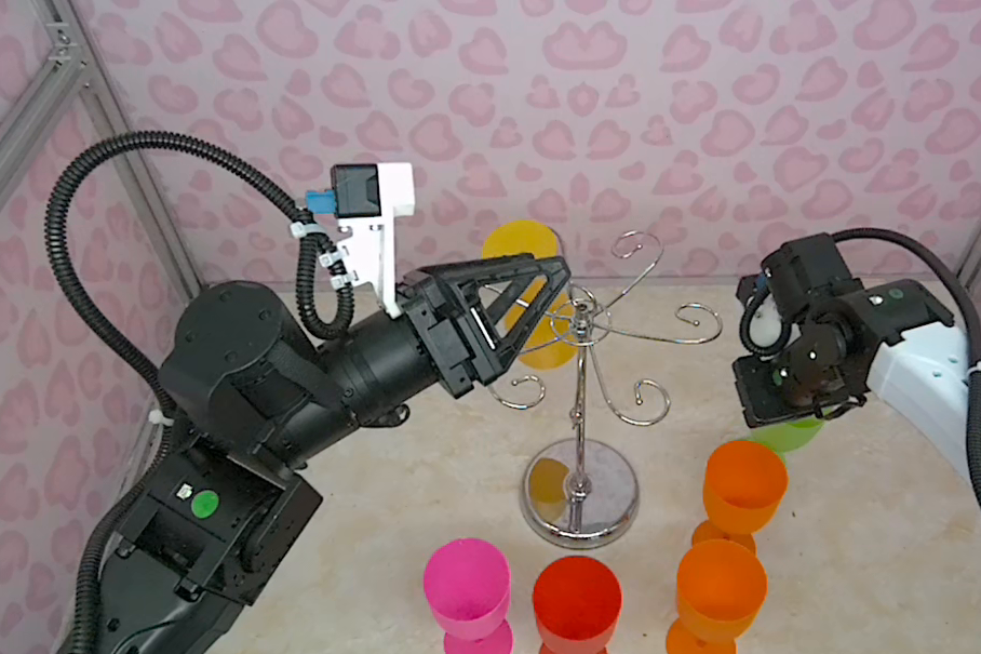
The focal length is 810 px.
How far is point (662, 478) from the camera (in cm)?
101.8
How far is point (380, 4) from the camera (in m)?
0.938
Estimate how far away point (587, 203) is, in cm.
116.1
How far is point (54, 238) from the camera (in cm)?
42.7
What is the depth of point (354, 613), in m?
0.911
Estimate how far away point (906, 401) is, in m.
0.581
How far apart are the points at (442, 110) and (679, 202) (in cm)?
36.0
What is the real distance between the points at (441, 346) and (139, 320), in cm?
83.2
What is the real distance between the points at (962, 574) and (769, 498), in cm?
29.4
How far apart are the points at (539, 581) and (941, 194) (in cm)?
82.3
